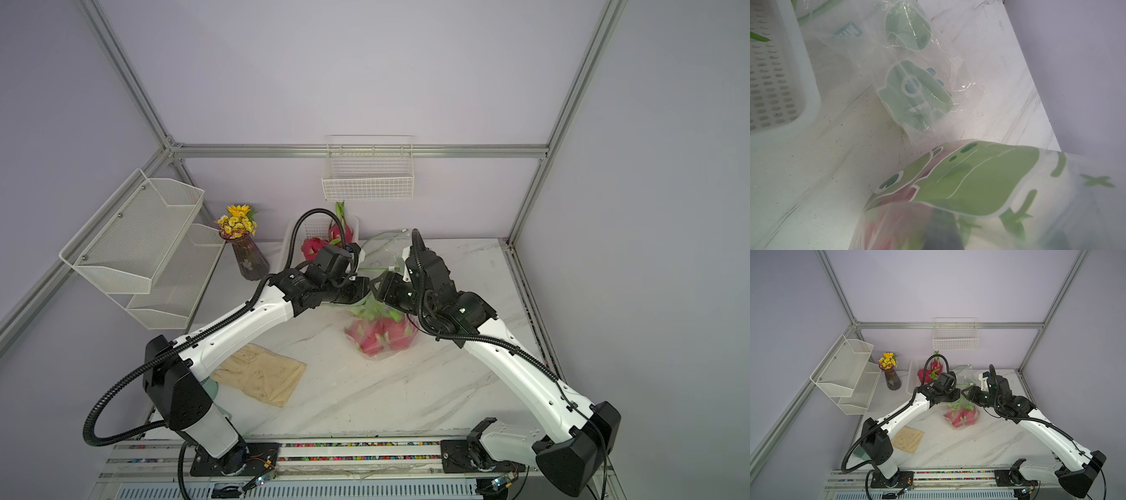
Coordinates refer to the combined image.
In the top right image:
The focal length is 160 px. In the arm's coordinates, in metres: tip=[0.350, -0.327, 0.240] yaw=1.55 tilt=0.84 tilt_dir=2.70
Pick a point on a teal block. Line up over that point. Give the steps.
Teal block: pixel (848, 29)
Where the gripper would land: (893, 188)
Offset right in the image ≈ -0.109 m
Offset up in the image ≈ 0.278 m
Image right, in the arm's axes = (cos(yaw), sin(yaw)) = (cos(1.55), sin(1.55)) = (0.021, 1.000)
Image up, in the arm's axes = (-sin(yaw), cos(yaw)) = (-1.000, 0.021)
Move = offset right * image right + offset up * image up = -0.109 * (0.021, 1.000) + 0.278 * (-1.000, 0.021) = (-0.280, -0.103) m
New position = tip + move = (0.350, -0.327) + (-0.280, -0.103) = (0.070, -0.430) m
Distance to move = sqrt((-0.280)^2 + (-0.103)^2) = 0.298 m
Already lined up (within 0.02 m)? 0.298 >= 0.02, so no
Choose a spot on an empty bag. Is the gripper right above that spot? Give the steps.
Empty bag: pixel (914, 86)
Where the gripper would land: (893, 188)
Offset right in the image ≈ 0.028 m
Offset up in the image ≈ 0.197 m
Image right, in the arm's axes = (cos(yaw), sin(yaw)) = (cos(1.55), sin(1.55)) = (0.021, 1.000)
Image up, in the arm's axes = (-sin(yaw), cos(yaw)) = (-1.000, 0.021)
Move = offset right * image right + offset up * image up = 0.028 * (0.021, 1.000) + 0.197 * (-1.000, 0.021) = (-0.196, 0.032) m
New position = tip + move = (0.350, -0.327) + (-0.196, 0.032) = (0.154, -0.295) m
Distance to move = sqrt((-0.196)^2 + 0.032^2) = 0.199 m
Lined up (within 0.02 m)? 0.199 >= 0.02, so no
